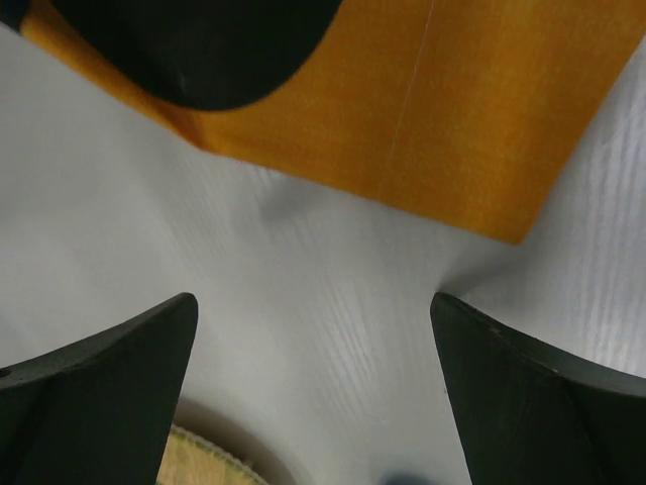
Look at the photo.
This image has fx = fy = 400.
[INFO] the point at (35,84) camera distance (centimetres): 15
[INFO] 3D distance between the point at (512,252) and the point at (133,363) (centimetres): 11
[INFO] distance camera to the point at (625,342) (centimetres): 13
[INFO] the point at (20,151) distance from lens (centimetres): 18
